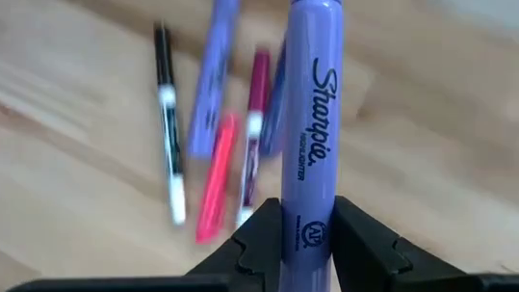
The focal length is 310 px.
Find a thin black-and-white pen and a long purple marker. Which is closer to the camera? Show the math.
Thin black-and-white pen: at (167, 90), depth ≈ 21.1 cm
Long purple marker: at (314, 44), depth ≈ 8.5 cm
Compare the depths: 8.5 < 21.1
Answer: long purple marker
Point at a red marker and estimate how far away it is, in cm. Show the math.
Location: (213, 199)
Opposite edges: (206, 241), (230, 114)
Size in the image = sqrt((230 - 206)^2 + (241 - 114)^2) = 129 px
True size ≈ 8.6 cm
Distance = focal length * true size / size in the image = 310 * 8.6 / 129 = 20.7 cm
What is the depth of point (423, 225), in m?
0.202
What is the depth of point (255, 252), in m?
0.067
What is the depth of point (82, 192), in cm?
22.0
